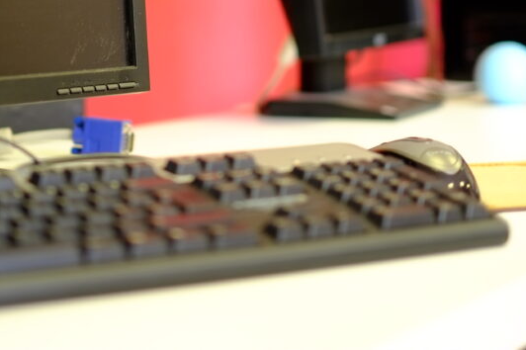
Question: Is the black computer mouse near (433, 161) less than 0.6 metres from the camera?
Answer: No.

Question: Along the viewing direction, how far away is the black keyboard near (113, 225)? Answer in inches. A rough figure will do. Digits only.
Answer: 38

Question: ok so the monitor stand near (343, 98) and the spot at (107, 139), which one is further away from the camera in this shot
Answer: monitor stand near (343, 98)

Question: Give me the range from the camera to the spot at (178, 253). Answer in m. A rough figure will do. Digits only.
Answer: 0.95

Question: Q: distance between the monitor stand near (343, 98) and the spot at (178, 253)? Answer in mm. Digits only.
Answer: 676

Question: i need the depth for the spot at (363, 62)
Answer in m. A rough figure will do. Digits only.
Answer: 2.00

